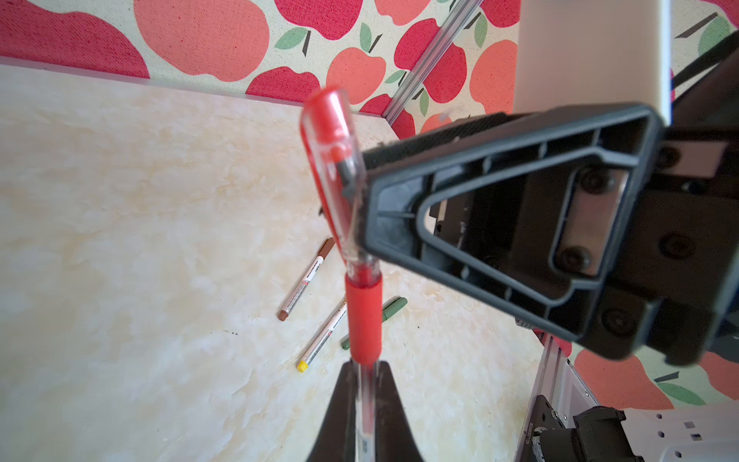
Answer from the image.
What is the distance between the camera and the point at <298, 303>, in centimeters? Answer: 33.0
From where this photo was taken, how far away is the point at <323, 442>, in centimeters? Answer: 6.1
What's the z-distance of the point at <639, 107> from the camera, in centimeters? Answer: 6.5
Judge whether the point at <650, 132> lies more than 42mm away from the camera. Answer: Yes.
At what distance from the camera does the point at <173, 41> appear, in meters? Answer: 0.389
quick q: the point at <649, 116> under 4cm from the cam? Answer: No.
